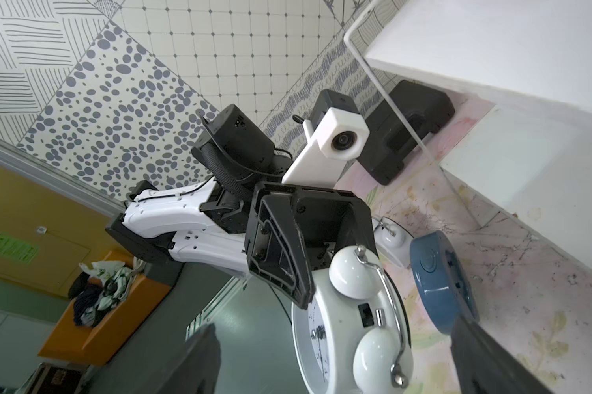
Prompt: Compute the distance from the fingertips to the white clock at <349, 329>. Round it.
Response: around 6 centimeters

